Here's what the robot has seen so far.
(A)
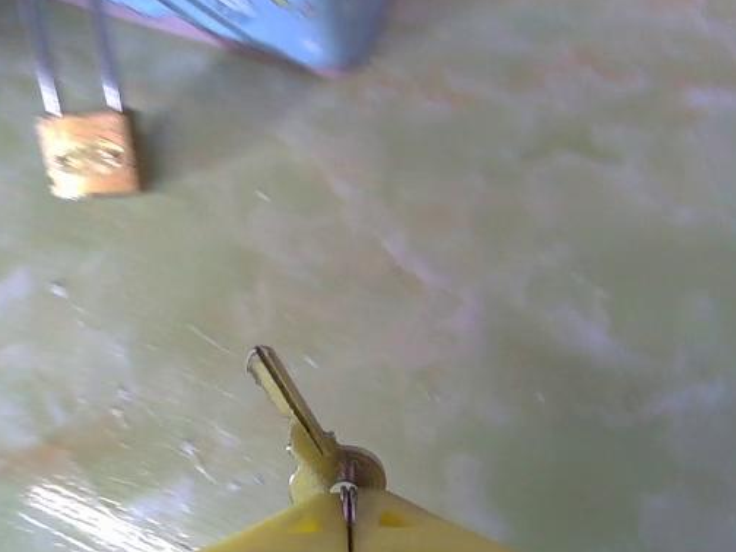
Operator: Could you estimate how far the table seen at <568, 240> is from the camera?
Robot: Approx. 0.169 meters
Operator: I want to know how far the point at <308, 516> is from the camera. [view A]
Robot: Approx. 0.080 meters
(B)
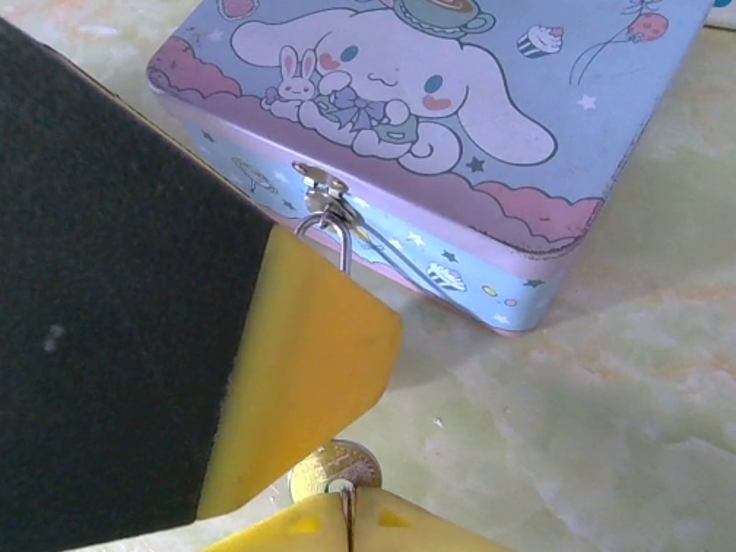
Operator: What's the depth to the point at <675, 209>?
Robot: Approx. 0.249 meters
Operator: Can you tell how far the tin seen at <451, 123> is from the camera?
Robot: Approx. 0.191 meters
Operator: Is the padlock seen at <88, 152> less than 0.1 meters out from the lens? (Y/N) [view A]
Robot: N
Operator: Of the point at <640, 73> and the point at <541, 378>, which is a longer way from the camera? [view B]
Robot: The point at <541, 378>
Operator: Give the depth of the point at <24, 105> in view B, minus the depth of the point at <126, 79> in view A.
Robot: -0.147 meters
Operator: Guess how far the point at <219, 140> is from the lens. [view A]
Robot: Approx. 0.186 meters
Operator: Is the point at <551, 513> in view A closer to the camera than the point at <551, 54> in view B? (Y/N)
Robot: Y
